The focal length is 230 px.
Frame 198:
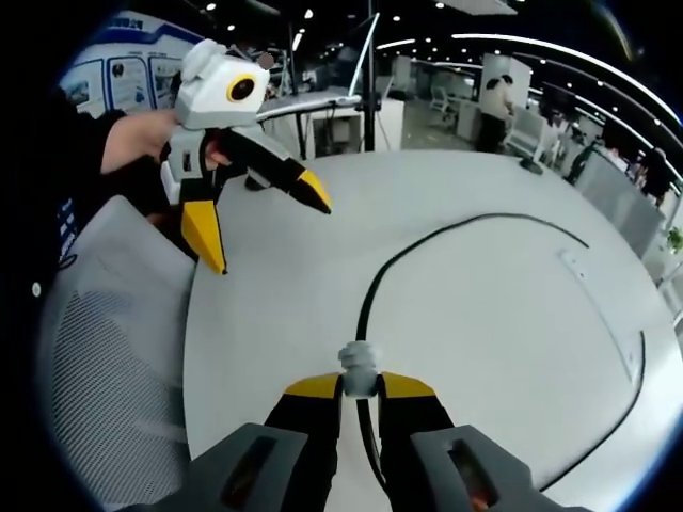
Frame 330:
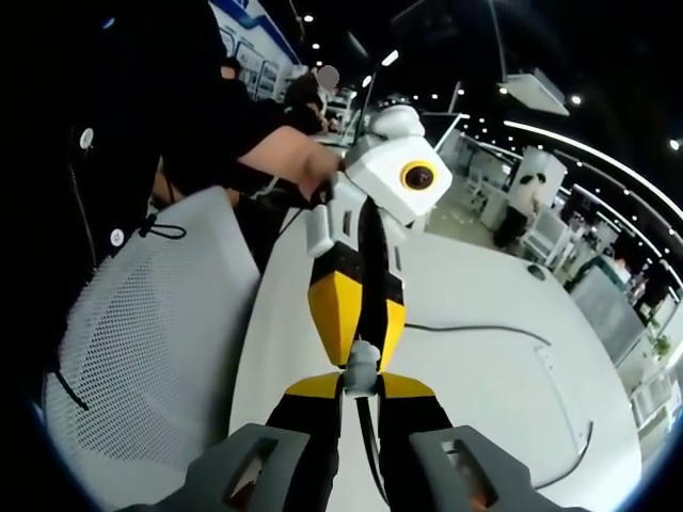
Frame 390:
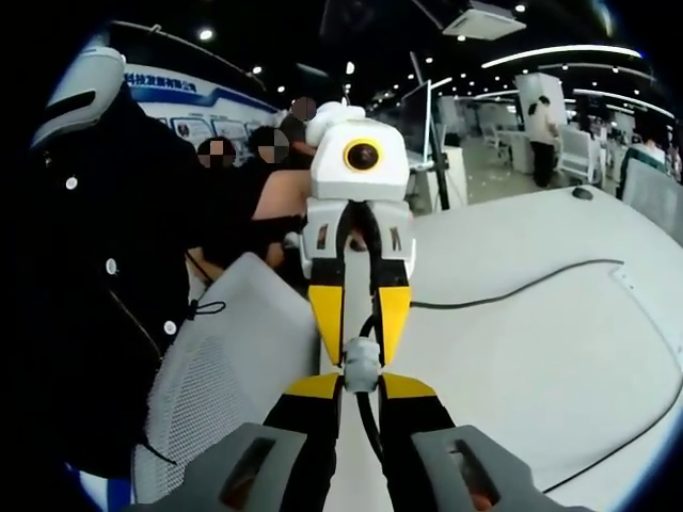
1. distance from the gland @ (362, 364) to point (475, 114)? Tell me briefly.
About 5.602 metres, straight-line.
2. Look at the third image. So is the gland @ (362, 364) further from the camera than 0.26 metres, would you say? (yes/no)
no
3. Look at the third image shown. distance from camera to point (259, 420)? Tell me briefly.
Around 0.206 metres.
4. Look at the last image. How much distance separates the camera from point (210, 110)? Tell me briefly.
Depth: 1.671 metres.
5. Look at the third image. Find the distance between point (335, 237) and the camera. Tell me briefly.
Roughly 0.160 metres from the viewpoint.
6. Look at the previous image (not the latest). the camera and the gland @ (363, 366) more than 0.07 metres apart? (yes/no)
yes
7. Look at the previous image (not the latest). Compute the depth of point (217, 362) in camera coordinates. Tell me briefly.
Close to 0.230 metres.
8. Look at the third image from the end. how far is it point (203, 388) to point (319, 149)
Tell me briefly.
approx 2.450 metres
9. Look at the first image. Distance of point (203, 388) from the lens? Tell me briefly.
Point (203, 388) sits about 0.166 metres away.
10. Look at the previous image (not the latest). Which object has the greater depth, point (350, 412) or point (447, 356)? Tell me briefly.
That would be point (447, 356).
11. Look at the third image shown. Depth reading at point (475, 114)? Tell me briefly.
I'd say 3.607 metres.
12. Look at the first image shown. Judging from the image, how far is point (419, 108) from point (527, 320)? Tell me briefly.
That's roughly 5.096 metres.
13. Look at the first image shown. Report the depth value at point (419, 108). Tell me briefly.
Maybe 3.783 metres.
